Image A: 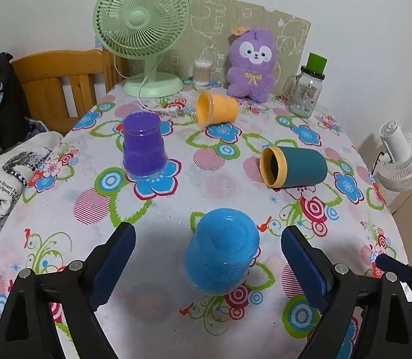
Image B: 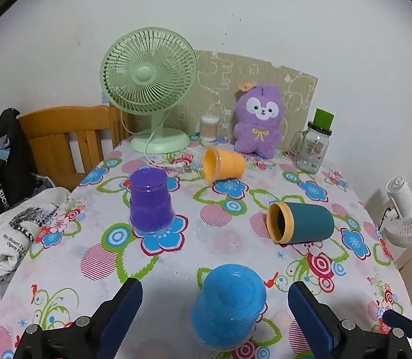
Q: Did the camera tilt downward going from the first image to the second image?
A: no
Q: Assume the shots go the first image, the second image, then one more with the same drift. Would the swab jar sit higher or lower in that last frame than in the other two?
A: lower
